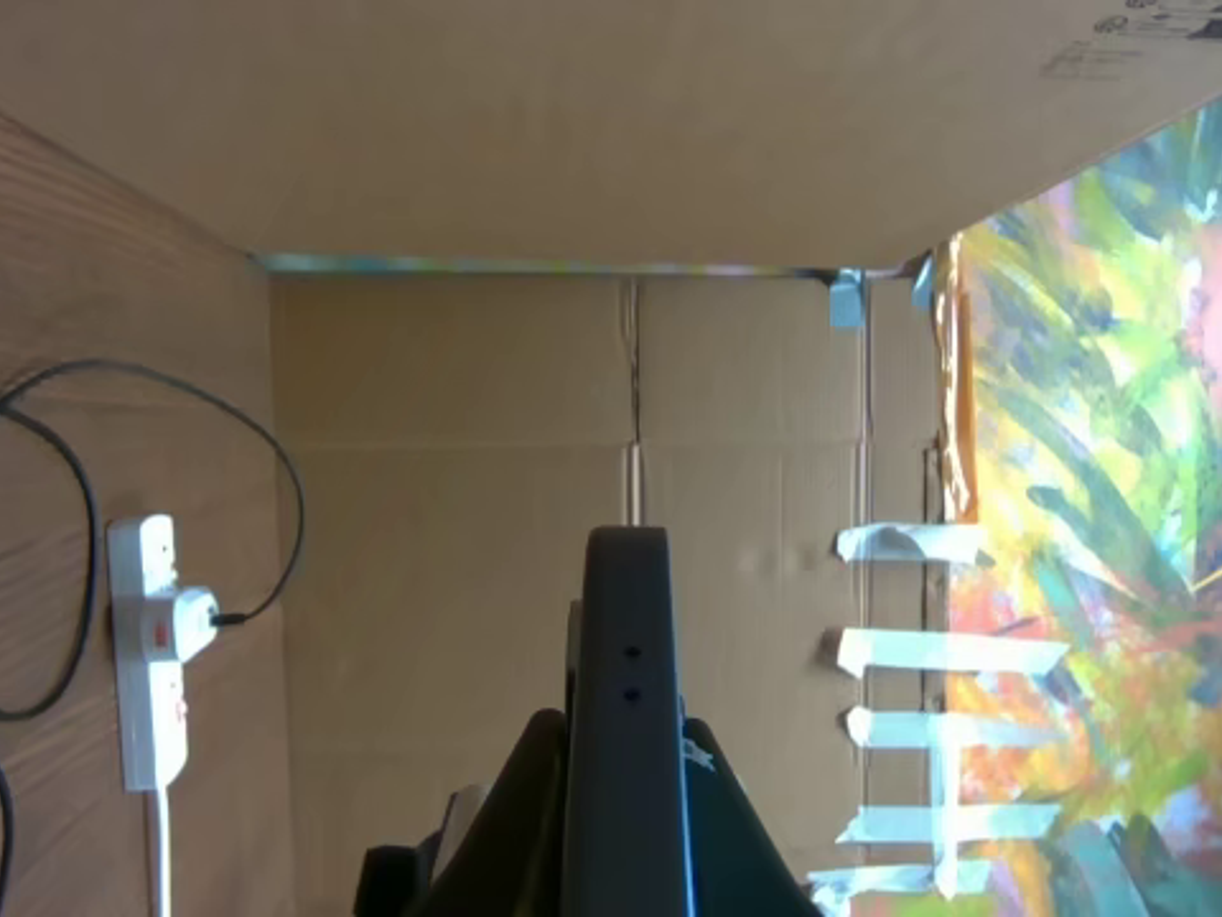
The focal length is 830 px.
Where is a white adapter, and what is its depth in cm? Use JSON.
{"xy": [164, 615], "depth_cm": 59.4}
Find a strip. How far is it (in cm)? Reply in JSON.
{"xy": [871, 648], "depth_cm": 109.0}
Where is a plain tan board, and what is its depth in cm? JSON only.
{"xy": [724, 131], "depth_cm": 55.2}
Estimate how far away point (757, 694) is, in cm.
107.7
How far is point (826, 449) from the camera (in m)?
1.065
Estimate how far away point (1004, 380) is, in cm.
108.8
